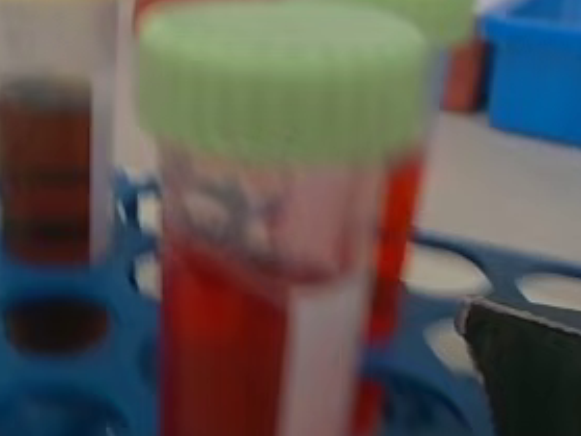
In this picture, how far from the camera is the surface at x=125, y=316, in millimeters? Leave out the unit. 172
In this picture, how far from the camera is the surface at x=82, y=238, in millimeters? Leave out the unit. 184
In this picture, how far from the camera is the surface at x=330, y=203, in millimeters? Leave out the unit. 95
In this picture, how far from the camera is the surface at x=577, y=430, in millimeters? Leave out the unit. 81
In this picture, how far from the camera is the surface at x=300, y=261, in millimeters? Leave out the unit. 97
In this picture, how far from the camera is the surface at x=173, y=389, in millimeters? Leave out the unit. 109
